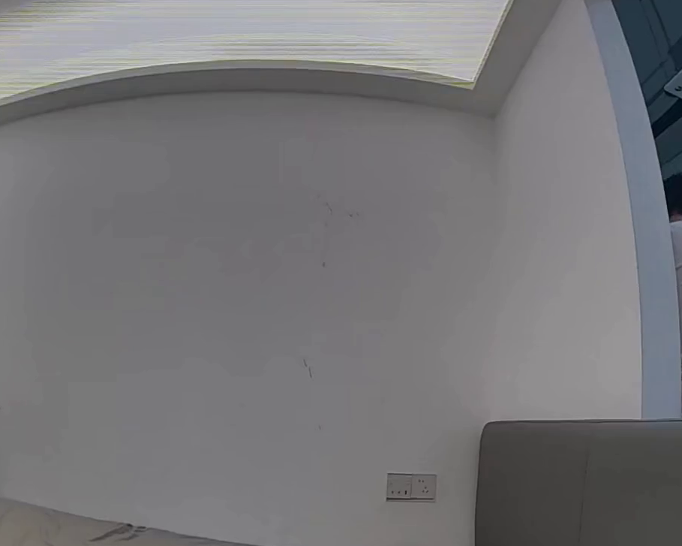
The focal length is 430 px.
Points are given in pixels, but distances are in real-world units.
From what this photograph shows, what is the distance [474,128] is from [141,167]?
1493mm

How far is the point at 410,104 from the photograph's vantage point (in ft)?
6.286

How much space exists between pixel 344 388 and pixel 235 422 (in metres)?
0.415

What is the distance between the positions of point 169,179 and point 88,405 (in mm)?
977

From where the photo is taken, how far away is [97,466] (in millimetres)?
1384

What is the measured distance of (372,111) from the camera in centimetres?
189.4

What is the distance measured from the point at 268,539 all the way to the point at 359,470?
424 mm

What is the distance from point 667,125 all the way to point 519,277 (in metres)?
3.641

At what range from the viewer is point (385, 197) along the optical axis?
1740mm

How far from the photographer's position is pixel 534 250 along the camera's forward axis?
129.1 centimetres

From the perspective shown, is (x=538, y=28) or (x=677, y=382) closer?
(x=677, y=382)

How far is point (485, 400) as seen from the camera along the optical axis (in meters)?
1.469

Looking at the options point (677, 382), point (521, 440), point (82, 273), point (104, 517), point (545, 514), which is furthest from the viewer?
point (82, 273)

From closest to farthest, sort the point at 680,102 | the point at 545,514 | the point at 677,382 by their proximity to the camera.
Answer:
the point at 677,382, the point at 545,514, the point at 680,102

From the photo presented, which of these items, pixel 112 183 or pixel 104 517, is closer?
pixel 104 517

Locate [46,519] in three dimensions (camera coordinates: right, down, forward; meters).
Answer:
(-1.160, 0.815, 1.189)

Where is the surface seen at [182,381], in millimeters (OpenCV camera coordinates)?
(-596, 374, 1491)

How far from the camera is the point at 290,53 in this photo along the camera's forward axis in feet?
5.898

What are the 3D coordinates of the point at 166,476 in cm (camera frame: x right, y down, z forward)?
(-67.2, 70.3, 137.6)

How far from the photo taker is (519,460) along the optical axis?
1008mm

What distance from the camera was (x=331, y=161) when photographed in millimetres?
1797

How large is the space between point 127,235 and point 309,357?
0.936 metres

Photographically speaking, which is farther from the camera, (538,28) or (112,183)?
(112,183)
